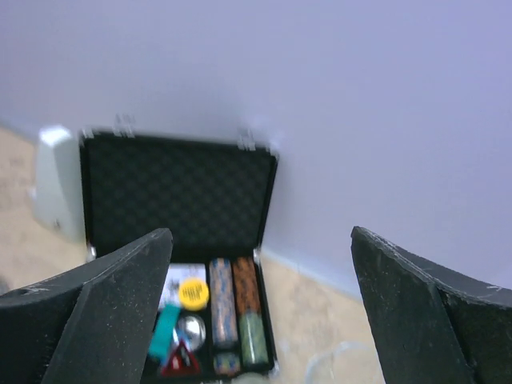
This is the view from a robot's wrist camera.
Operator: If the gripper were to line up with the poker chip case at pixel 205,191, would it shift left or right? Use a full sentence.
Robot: In this image, the poker chip case at pixel 205,191 sits on the gripper's left.
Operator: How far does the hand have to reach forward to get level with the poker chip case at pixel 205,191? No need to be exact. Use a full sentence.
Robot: The poker chip case at pixel 205,191 lies ahead of the gripper tips, along the gripper axis, by 0.26m.
